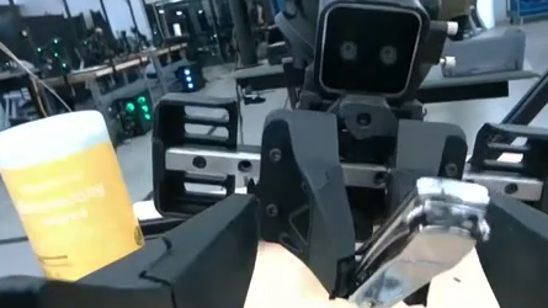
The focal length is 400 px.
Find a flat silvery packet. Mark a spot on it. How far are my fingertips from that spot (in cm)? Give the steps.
Where the fingertips would meet: at (364, 200), depth ≈ 11.0 cm
Flat silvery packet: at (429, 231), depth ≈ 8.0 cm
Forward = object depth - fingertip depth = 8.0 - 11.0 = -3.0 cm
Right of the fingertips ≈ 1.0 cm
Down from the fingertips ≈ 0.1 cm
Straight-line distance = sqrt(forward^2 + right^2 + down^2) = sqrt((-3.0)^2 + 1.0^2 + 0.1^2) = 3.2 cm
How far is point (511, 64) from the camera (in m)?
0.907
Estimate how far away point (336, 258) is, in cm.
11.1
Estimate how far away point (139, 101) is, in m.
4.597
